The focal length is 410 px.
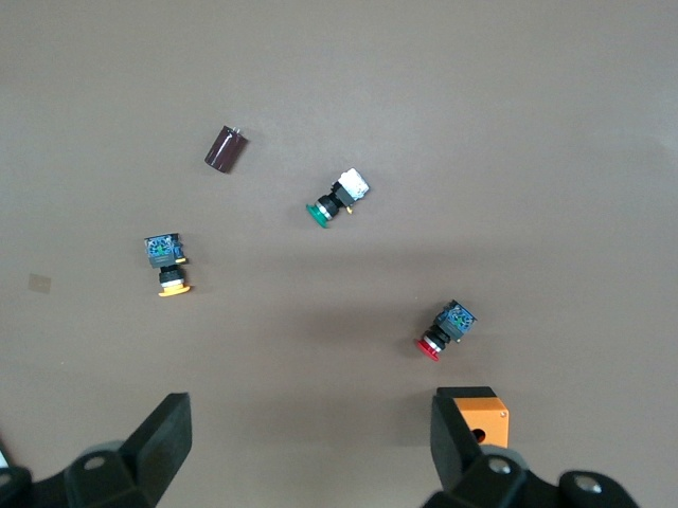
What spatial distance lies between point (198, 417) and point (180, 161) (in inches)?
14.06

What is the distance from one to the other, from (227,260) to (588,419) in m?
0.548

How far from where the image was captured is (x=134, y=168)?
1.731ft

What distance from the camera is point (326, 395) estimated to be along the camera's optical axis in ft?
1.879

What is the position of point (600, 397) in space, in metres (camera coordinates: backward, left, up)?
(-0.566, -0.360, -0.198)

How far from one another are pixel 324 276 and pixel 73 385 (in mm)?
393

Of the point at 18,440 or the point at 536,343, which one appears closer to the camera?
the point at 536,343

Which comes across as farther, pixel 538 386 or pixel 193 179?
pixel 538 386

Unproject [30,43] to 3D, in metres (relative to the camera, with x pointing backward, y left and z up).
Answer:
(-0.506, 0.387, 0.264)

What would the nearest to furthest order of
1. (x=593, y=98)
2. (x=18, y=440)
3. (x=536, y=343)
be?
(x=593, y=98) → (x=536, y=343) → (x=18, y=440)

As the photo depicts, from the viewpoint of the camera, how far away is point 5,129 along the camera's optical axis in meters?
0.523

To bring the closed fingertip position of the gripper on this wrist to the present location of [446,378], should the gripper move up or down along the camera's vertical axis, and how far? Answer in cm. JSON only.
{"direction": "down", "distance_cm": 11.0}

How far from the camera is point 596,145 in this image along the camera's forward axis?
0.513 meters

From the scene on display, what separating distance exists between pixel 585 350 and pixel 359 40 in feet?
1.656

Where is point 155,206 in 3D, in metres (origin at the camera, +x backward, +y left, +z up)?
(-0.535, 0.245, 0.064)

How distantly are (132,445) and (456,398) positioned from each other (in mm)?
496

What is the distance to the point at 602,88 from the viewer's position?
50.2cm

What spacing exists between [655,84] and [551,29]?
146 mm

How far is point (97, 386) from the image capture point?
1.892ft

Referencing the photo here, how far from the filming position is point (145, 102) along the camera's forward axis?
0.514m

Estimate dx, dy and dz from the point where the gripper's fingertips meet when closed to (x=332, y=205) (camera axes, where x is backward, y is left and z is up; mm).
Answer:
(-339, 1, 121)

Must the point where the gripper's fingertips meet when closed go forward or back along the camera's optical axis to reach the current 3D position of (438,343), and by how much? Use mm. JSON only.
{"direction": "forward", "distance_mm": 366}

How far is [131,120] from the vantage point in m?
0.518

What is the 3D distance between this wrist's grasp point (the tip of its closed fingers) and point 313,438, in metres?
0.467

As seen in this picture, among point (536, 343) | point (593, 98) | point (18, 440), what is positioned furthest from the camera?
point (18, 440)

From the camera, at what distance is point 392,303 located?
21.64 inches

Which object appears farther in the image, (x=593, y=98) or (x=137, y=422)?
(x=137, y=422)
